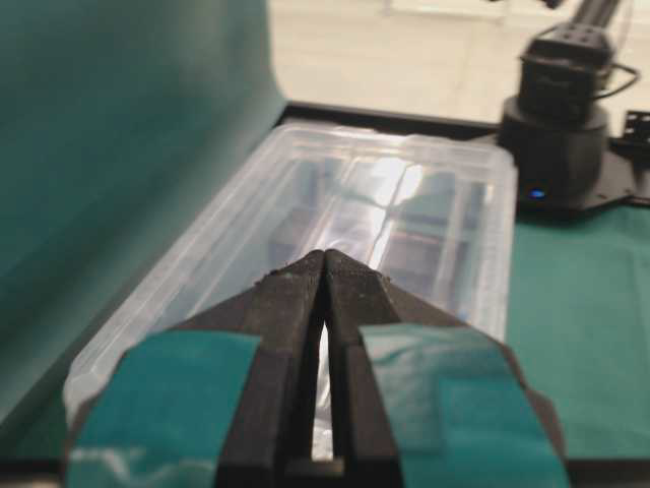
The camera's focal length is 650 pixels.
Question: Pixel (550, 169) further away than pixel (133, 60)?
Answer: yes

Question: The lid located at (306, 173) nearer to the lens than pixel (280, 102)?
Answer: yes

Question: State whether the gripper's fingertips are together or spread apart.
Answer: The gripper's fingertips are together.

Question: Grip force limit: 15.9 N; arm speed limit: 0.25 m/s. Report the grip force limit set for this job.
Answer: 15.9 N

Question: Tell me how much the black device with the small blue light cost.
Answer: Can't tell from the photo

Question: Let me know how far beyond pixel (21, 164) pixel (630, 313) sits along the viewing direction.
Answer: approx. 16.6 cm

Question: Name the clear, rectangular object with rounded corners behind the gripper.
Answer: A plastic storage box

